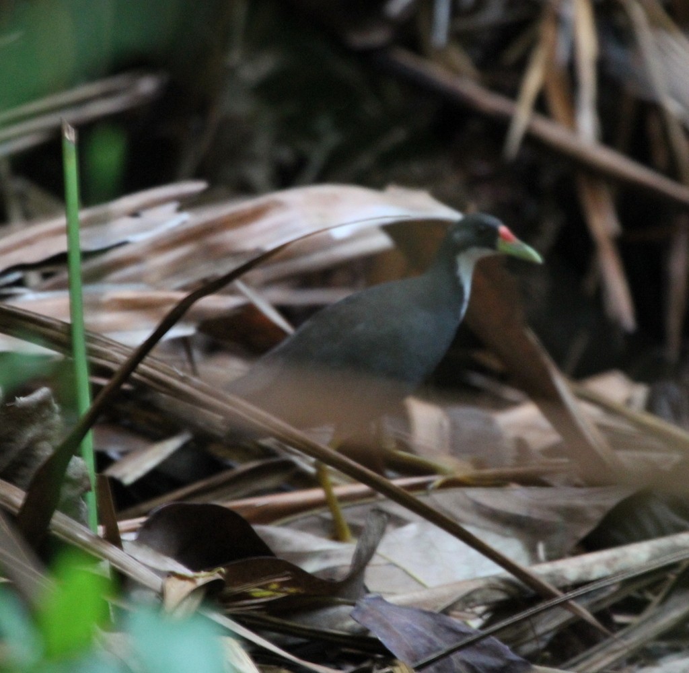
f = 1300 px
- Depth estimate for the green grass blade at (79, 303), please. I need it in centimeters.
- ~80.3 cm
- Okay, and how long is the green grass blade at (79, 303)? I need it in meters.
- ~0.254 m
